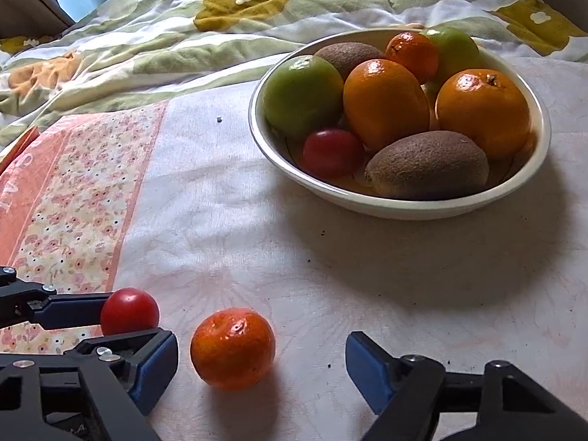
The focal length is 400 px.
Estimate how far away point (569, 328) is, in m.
0.154
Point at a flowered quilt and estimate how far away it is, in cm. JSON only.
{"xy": [158, 42], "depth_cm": 84.9}
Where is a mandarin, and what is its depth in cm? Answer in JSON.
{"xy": [232, 356], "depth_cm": 16.5}
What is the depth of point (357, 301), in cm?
19.6
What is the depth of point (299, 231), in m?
0.230
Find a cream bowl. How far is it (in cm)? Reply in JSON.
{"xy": [533, 161], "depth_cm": 17.6}
